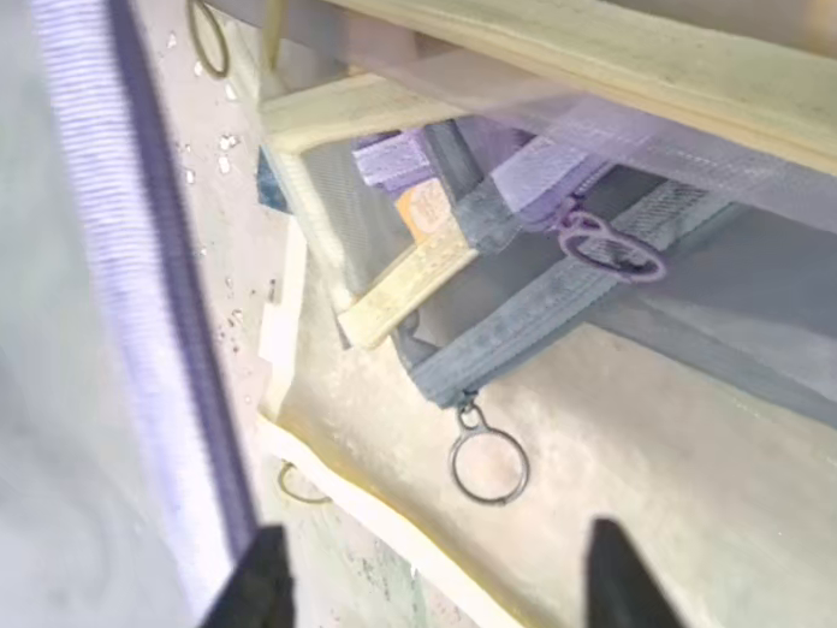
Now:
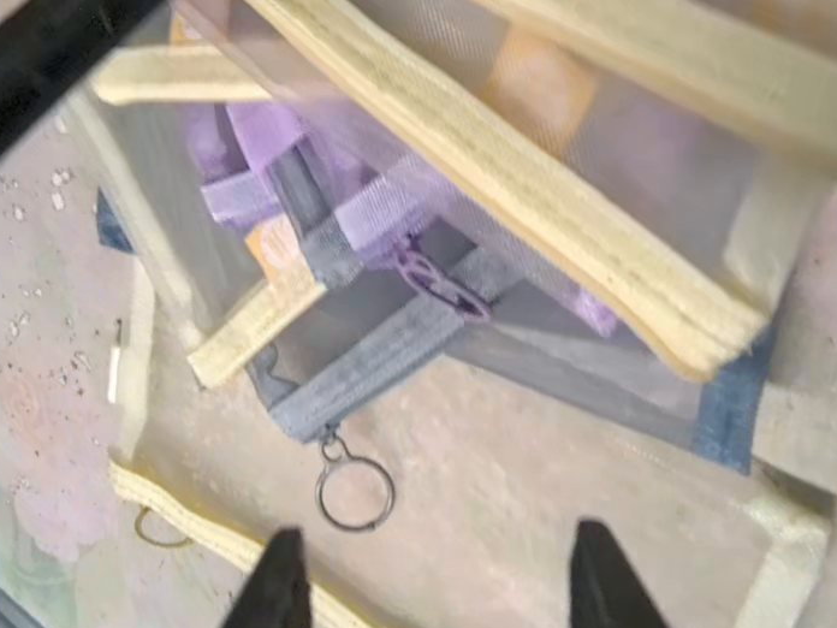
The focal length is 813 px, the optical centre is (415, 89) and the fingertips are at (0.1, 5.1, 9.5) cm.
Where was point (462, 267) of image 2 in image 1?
[628, 216]
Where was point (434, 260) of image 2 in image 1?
[600, 214]
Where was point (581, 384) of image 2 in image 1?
[738, 364]
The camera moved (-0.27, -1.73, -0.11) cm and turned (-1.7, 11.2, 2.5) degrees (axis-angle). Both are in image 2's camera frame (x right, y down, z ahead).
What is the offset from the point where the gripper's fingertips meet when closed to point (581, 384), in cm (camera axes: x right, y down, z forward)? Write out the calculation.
Same point in image 1: (738, 364)
Lens distortion: small
With the camera's turn undone = (738, 364) rotated by (1.7, -11.2, -2.5) degrees = (573, 313)
Parallax in y = 313 - 384 = -71 px
Pixels from centre = 313 - 89 = 224 px
Depth = (focal length * move down - pixels from centre * move ahead) / parallax = (813 * (-1.73) - 224 * (-0.11)) / (-71) = (-1406.49 - (-24.64)) / (-71) = -1381.85 / (-71) = 19.5 cm
Right of the camera: about 4.0 cm
Down from the camera: about 6.6 cm
Offset = (right, down, depth) - fingertips = (4.0, 6.6, 19.5) - (0.1, 5.1, 9.5) = (3.9, 1.5, 10.0) cm
Between the fingers? no
